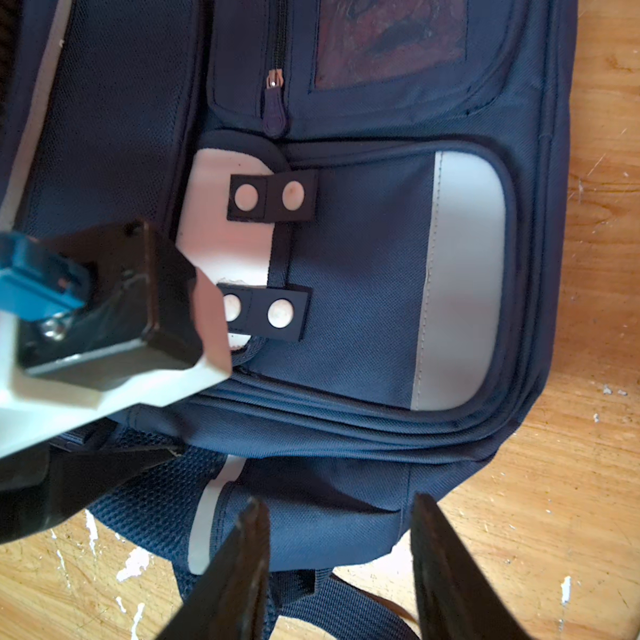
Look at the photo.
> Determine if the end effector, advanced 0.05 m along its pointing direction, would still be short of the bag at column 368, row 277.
yes
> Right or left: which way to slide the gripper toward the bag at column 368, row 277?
right
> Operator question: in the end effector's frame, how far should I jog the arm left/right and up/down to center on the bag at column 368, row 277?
right 0.014 m, up 0.024 m
